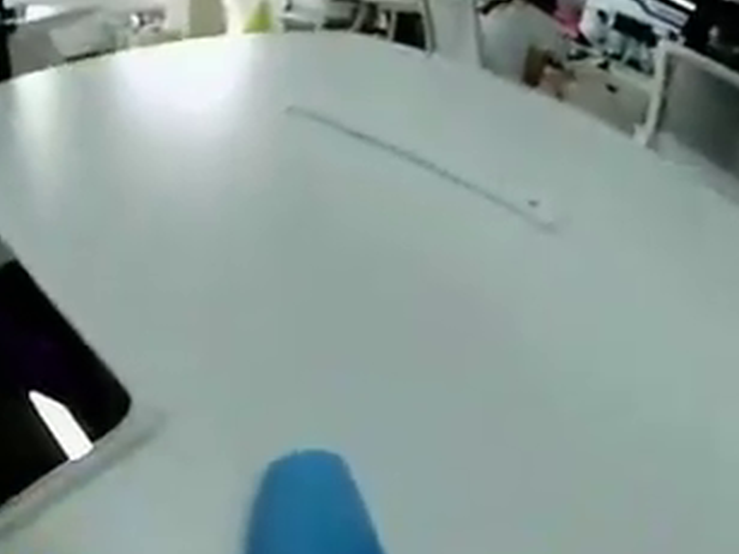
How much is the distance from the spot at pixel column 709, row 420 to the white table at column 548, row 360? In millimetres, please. That's roughly 114 mm.
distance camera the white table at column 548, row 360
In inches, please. It's 9.7 in away.
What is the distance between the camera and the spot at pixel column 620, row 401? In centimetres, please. About 23.4 cm.
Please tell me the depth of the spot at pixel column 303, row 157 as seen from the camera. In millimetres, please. It's 397 mm away.
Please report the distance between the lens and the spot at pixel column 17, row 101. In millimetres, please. 503 mm from the camera.
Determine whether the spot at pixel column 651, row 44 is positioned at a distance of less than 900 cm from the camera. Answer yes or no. yes
